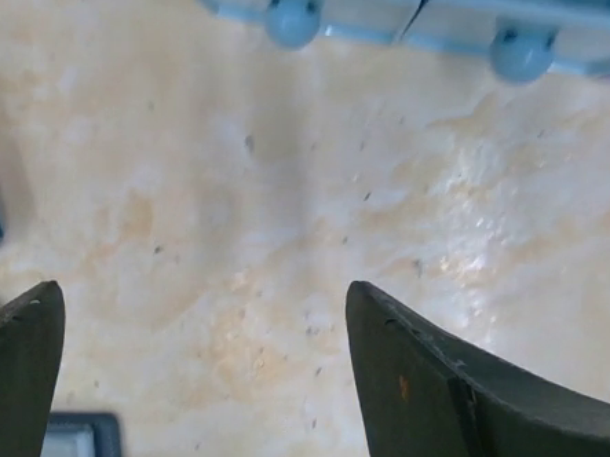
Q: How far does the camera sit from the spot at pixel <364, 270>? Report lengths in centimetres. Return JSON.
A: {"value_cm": 25.2}
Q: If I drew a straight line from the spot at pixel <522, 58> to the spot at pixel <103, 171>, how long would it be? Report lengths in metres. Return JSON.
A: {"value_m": 0.165}
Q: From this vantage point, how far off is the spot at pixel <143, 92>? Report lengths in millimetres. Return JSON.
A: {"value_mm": 242}
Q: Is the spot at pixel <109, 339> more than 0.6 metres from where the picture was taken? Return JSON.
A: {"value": false}
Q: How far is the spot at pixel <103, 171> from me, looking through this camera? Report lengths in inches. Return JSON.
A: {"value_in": 9.7}
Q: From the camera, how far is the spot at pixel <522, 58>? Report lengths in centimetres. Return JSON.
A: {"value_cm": 19.9}
